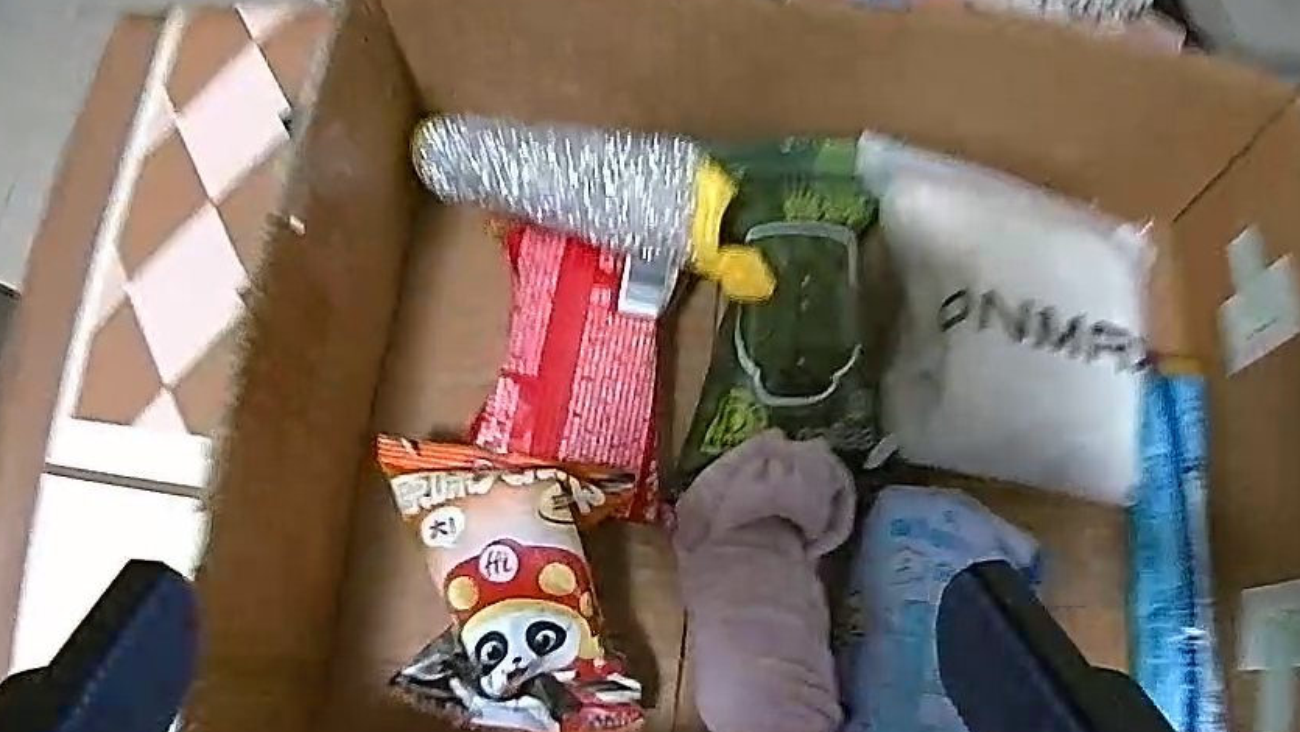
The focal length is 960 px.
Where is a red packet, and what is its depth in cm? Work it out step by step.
Pixel: (578, 360)
Endpoints: (506, 347), (656, 374)
Size in pixels = √((656 - 506)² + (374 - 347)²) = 152 px
Real size ≈ 4.7 cm
Distance = focal length × real size / size in pixels = 960 × 4.7 / 152 = 29.7 cm
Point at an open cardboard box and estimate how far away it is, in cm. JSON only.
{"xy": [310, 234], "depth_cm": 26.6}
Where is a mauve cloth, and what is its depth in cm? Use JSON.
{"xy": [765, 609], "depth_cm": 26.0}
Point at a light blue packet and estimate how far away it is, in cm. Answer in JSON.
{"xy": [914, 620], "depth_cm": 25.4}
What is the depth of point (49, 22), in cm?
131.9
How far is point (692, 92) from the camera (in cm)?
31.3
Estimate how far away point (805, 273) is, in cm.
29.7
